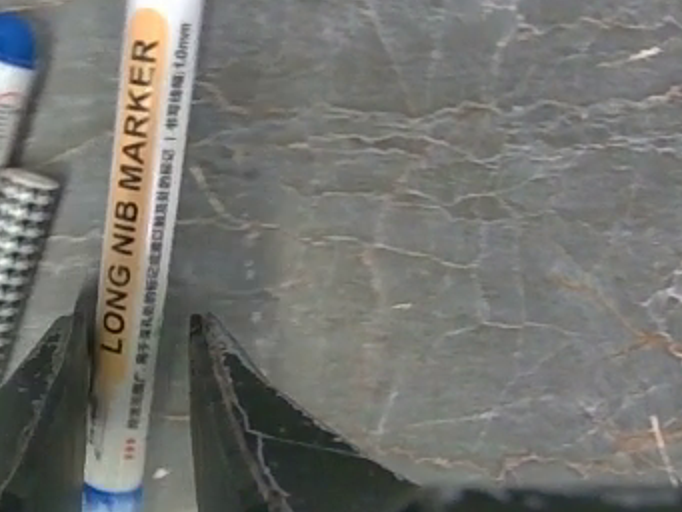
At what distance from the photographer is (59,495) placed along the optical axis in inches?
3.39

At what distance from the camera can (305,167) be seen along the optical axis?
0.150 metres

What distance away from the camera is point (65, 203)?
0.143m

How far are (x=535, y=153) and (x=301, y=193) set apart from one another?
4.0 centimetres

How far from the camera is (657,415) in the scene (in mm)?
175

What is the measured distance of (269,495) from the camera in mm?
74

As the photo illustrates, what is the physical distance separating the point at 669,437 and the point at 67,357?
11.6 centimetres

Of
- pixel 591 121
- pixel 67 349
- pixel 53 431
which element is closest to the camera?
pixel 53 431

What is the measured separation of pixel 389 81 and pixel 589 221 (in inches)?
1.71

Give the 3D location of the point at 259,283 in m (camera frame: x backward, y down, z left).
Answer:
(-0.153, 0.005, 0.015)

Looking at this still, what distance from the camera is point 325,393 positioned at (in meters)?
0.161

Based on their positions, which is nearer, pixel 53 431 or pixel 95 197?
pixel 53 431

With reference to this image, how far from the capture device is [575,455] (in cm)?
17.4

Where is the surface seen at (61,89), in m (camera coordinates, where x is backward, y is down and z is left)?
(-0.138, -0.028, 0.047)

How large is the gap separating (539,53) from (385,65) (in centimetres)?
2.6

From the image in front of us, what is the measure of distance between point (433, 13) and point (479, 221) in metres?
0.037

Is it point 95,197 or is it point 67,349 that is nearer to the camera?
point 67,349

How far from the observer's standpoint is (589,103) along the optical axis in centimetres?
15.8

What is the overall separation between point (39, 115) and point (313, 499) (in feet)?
0.297

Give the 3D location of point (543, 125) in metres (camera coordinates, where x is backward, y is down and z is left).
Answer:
(-0.157, -0.022, -0.033)

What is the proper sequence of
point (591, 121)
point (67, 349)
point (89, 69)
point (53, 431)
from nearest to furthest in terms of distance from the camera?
point (53, 431)
point (67, 349)
point (89, 69)
point (591, 121)

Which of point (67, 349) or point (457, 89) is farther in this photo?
point (457, 89)

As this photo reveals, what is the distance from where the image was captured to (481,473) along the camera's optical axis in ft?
0.562
